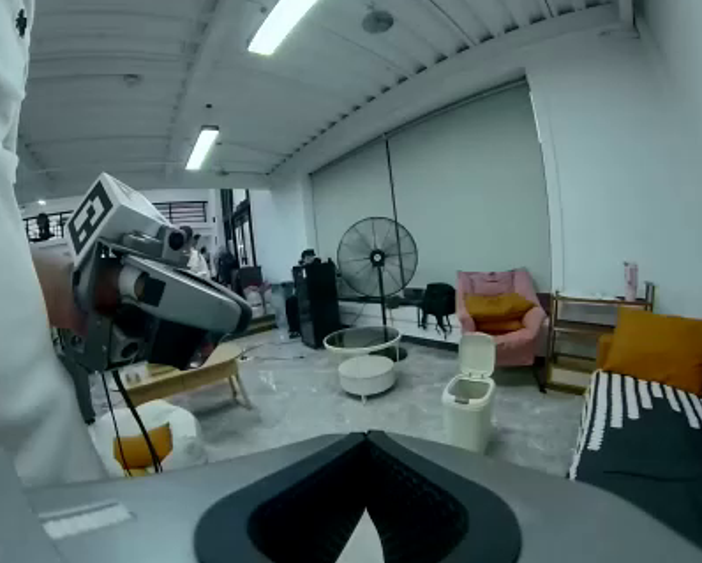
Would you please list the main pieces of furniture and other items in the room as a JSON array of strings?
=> ["pink armchair", "standing fan", "round glass-topped table", "round white stool or low table", "white bin with open lid", "wooden shelf", "low wooden table", "orange cushions", "black and white striped blanket", "black backpack"]
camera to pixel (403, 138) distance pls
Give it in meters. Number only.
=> 3.03
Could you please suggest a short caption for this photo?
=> Gripper's view of a lounge area
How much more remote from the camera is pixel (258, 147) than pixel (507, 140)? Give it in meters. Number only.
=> 1.68
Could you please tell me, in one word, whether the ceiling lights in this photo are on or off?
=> On
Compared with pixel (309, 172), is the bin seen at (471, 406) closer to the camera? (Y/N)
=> Y
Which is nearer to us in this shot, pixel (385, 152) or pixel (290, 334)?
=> pixel (385, 152)
